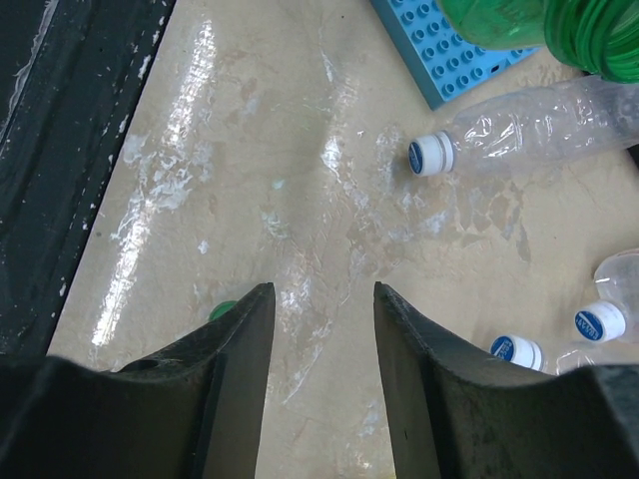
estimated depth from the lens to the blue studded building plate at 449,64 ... 30.8 cm
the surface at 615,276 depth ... 33.7 cm
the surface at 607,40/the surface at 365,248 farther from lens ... the surface at 365,248
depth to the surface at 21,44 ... 24.4 cm
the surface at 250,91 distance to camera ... 28.7 cm
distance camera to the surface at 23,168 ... 24.2 cm
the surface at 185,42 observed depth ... 27.7 cm
